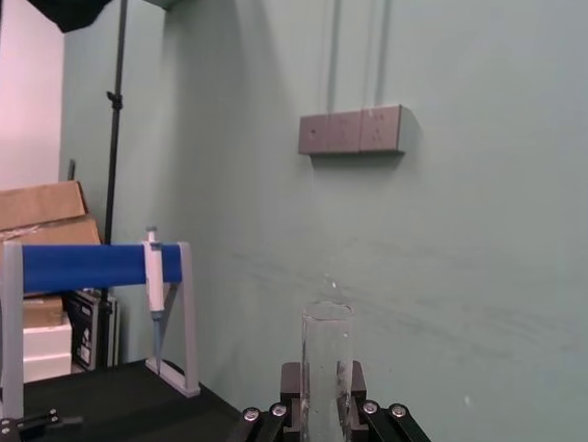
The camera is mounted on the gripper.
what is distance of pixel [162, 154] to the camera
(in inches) Its depth is about 59.6in.
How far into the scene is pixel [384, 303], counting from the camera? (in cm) About 82.4cm from the camera.
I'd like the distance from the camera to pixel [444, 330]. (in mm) Close to 734mm.
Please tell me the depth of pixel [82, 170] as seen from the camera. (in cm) I'd estimate 219.1cm.
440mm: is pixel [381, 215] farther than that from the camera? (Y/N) Y
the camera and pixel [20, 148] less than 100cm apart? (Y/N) N
